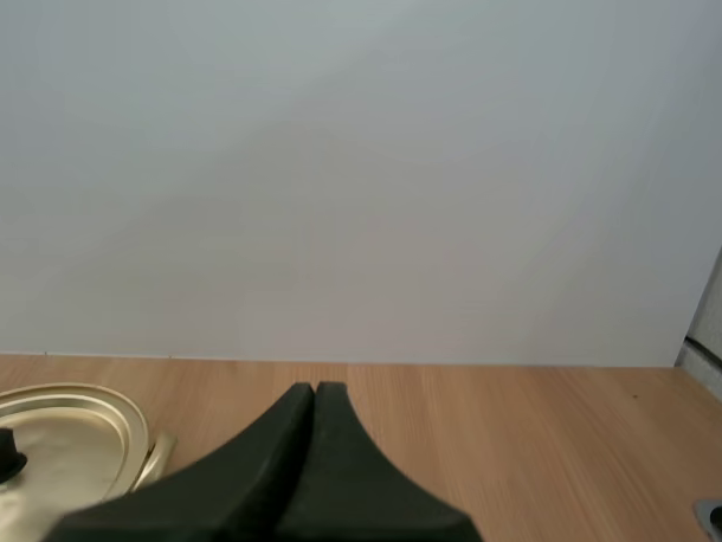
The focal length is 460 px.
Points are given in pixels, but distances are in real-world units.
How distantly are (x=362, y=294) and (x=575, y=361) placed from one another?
0.28 metres

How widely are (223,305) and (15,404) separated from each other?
19.4 cm

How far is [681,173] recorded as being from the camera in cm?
44.5

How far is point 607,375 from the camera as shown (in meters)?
0.55

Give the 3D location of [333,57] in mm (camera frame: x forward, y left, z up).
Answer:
(385, 23, 178)

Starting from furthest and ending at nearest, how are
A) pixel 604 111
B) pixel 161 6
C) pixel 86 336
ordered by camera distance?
pixel 86 336 → pixel 604 111 → pixel 161 6

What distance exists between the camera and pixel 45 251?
45.1cm

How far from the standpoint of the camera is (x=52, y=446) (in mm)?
323

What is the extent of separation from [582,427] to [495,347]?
0.405 feet

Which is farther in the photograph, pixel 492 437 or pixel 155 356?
pixel 155 356

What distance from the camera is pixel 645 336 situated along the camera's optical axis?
527 mm

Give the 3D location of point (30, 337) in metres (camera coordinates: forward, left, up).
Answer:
(0.497, 0.356, -0.072)

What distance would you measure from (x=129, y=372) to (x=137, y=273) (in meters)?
0.13

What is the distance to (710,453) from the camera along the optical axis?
0.44 meters

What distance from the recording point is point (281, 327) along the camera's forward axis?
1.661 feet

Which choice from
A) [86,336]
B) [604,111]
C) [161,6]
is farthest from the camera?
[86,336]

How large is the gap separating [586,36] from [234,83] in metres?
0.30

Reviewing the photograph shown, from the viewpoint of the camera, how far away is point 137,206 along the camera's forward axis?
0.43m

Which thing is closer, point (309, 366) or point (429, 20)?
point (429, 20)

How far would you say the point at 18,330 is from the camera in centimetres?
49.2

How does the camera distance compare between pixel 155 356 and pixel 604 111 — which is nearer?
pixel 604 111

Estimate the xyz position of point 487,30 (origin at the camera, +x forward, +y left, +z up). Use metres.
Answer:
(0.384, -0.106, 0.202)

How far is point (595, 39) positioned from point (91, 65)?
42.2 centimetres
